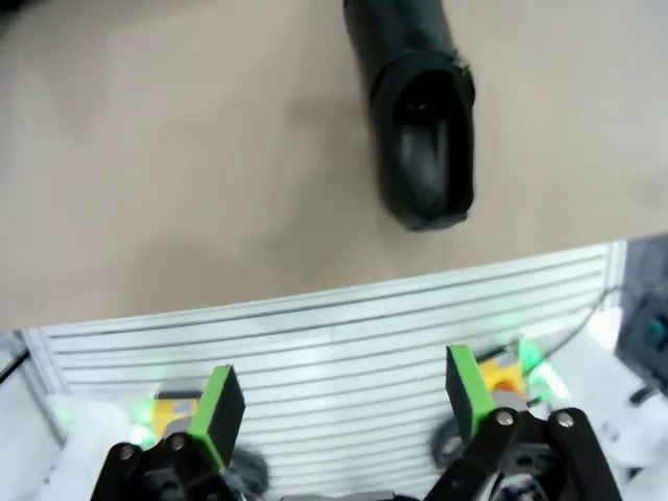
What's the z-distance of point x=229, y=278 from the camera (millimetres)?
343 millimetres.

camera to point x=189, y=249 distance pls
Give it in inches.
13.0 inches.

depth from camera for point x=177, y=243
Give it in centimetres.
32.7 centimetres.

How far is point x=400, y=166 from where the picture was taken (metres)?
0.247 metres.

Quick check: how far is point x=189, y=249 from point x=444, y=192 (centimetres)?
22.7 centimetres.

